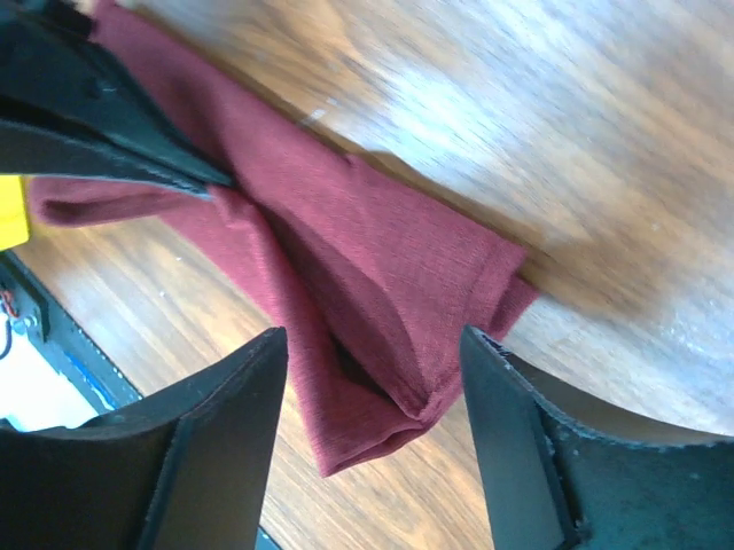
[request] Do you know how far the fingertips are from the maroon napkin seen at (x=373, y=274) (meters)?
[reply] around 0.05 m
